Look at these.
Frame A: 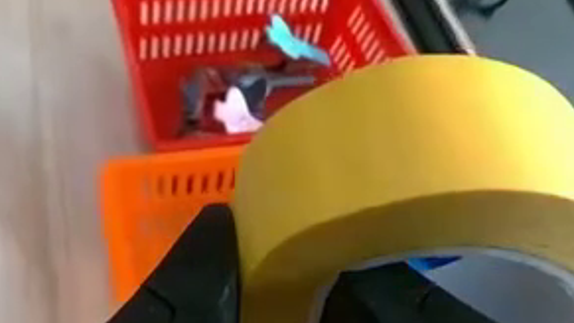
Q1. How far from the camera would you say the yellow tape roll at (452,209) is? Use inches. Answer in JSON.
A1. {"value_in": 3.0}

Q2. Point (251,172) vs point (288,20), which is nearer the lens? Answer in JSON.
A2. {"value": "point (251,172)"}

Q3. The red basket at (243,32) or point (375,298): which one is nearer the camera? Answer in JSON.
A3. {"value": "point (375,298)"}

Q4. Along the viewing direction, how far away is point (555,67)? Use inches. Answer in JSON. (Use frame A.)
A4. {"value_in": 73.7}

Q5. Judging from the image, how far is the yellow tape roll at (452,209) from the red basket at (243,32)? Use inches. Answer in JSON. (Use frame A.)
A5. {"value_in": 12.7}

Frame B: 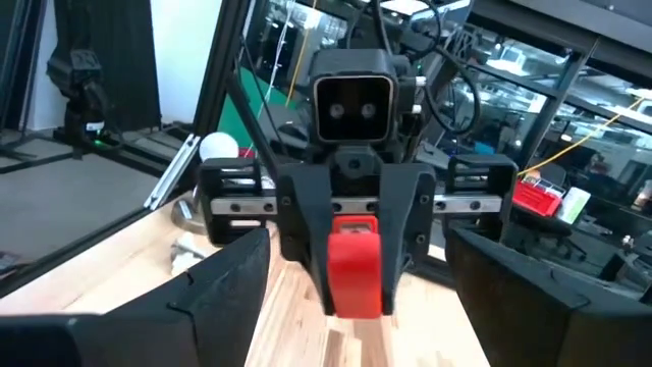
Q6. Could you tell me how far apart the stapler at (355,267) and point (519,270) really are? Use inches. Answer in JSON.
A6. {"value_in": 2.1}

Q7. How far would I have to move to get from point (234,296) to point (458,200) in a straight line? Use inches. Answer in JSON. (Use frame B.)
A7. {"value_in": 6.1}

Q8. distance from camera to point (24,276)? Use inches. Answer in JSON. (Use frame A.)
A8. {"value_in": 11.3}

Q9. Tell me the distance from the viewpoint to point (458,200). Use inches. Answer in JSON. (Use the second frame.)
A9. {"value_in": 7.7}

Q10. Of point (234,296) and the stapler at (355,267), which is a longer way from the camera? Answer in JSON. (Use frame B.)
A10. {"value": "stapler at (355,267)"}

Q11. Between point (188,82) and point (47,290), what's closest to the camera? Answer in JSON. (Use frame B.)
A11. {"value": "point (47,290)"}

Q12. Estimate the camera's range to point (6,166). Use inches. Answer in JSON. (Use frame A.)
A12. {"value_in": 12.5}

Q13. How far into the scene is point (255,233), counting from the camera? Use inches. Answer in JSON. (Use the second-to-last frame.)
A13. {"value_in": 3.3}

